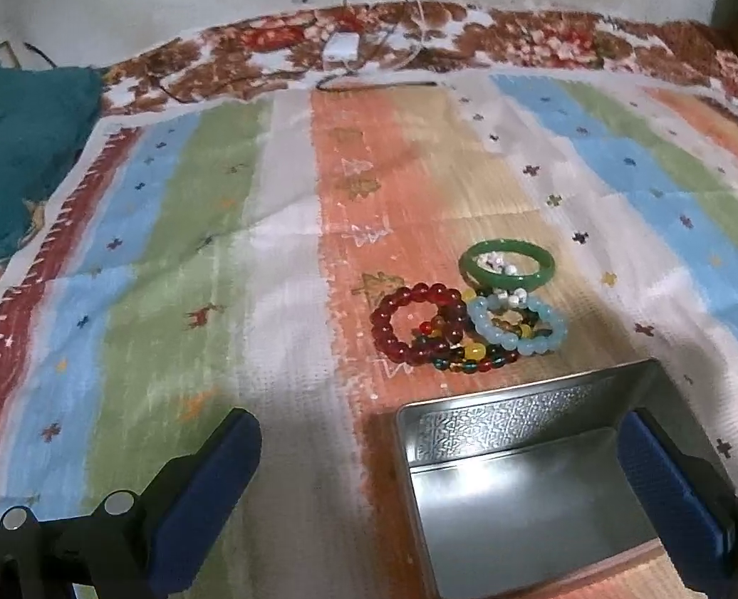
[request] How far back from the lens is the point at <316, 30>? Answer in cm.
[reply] Roughly 84.6 cm.
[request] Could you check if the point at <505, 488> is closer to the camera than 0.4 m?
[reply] Yes.
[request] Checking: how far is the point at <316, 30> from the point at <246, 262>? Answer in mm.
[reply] Roughly 742 mm.
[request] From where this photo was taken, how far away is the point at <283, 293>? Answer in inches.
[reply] Roughly 13.4 in.
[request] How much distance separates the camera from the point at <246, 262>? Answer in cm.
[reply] Roughly 36.6 cm.
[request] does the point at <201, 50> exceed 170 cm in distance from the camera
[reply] No.
